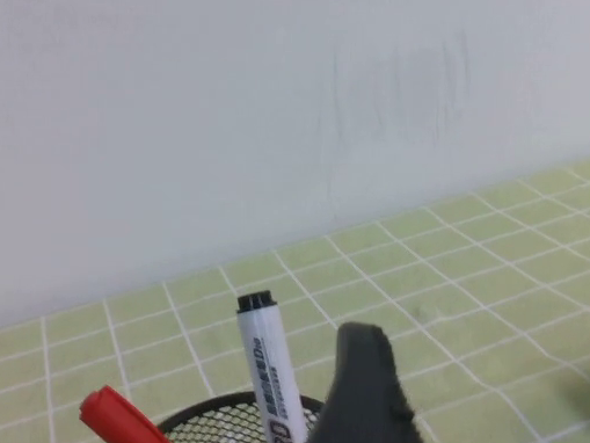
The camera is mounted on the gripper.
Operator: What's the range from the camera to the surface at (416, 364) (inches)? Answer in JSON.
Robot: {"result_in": 17.0}
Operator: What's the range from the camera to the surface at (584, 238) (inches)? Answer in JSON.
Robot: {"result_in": 21.5}
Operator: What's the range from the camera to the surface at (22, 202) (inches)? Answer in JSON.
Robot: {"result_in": 20.8}
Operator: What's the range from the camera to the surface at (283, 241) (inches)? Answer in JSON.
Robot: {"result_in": 24.1}
